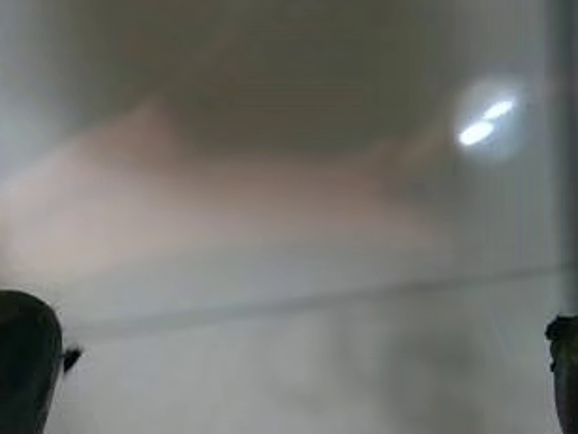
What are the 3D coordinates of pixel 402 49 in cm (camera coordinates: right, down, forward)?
(12.2, -18.1, 84.7)

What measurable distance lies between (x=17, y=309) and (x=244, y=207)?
0.71m

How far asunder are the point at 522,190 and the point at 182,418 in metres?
0.45

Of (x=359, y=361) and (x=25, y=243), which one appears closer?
(x=25, y=243)

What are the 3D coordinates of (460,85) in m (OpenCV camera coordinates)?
(0.187, -0.143, 0.856)

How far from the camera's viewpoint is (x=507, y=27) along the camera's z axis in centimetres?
86.2

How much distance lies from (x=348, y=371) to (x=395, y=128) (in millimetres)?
268

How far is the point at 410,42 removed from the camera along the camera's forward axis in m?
0.85

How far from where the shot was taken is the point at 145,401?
0.73 meters

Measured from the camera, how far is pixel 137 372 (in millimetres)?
731

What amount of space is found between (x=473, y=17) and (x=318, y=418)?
46.9 cm

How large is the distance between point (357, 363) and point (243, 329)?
0.448 ft

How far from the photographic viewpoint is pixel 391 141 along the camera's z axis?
2.749 ft

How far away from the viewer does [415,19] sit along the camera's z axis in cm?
85.2

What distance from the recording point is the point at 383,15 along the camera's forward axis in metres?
0.85

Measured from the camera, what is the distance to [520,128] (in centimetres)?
86.5

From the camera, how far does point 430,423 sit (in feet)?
2.80

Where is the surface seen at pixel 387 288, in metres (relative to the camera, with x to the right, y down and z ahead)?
(0.106, 0.079, 0.833)

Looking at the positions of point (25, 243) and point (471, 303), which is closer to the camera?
point (25, 243)

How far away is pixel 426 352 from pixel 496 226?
0.526 feet
